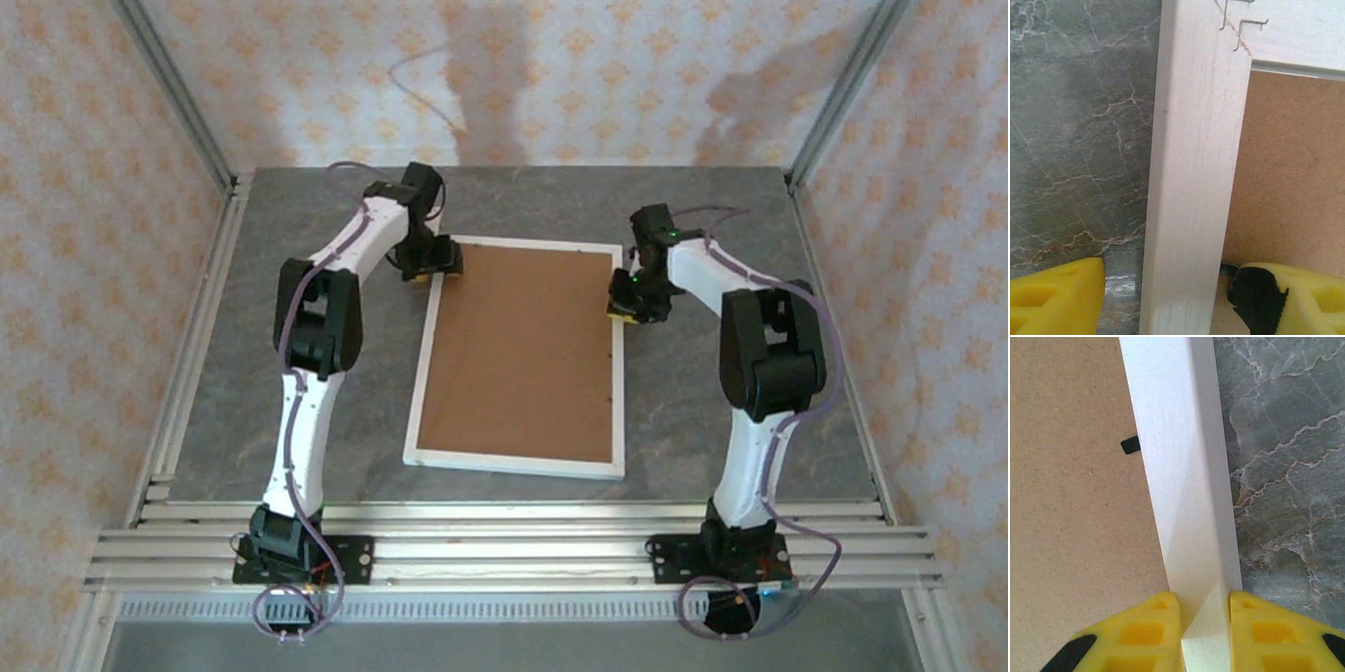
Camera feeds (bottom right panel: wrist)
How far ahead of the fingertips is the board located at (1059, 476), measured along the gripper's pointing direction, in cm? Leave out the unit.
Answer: 4.1
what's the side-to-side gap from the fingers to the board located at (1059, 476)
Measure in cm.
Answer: left 6.4
